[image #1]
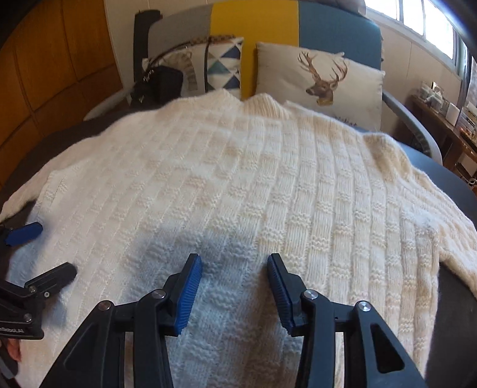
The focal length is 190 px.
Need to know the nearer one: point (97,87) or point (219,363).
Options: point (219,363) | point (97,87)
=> point (219,363)
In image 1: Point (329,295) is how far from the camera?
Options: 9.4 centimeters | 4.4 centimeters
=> 9.4 centimeters
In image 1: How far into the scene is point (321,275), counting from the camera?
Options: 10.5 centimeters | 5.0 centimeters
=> 10.5 centimeters
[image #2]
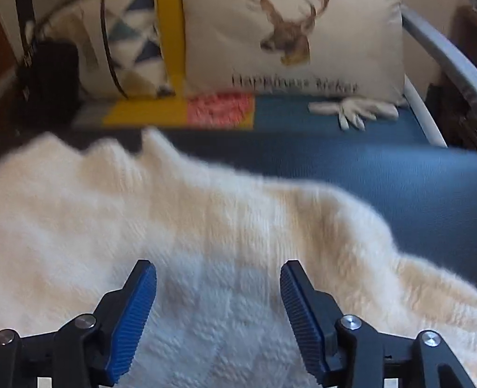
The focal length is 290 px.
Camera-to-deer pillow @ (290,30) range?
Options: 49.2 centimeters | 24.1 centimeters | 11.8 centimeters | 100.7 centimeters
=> 49.2 centimeters
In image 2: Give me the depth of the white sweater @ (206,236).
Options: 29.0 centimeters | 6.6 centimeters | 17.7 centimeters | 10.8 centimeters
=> 17.7 centimeters
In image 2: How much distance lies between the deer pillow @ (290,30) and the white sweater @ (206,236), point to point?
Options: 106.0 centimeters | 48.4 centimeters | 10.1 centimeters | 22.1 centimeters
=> 48.4 centimeters
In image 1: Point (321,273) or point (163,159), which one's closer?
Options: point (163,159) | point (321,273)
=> point (321,273)
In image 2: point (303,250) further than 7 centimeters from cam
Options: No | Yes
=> Yes
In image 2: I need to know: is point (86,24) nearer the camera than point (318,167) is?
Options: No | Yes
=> No
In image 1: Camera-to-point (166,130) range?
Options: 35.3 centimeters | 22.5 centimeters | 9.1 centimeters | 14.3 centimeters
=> 22.5 centimeters
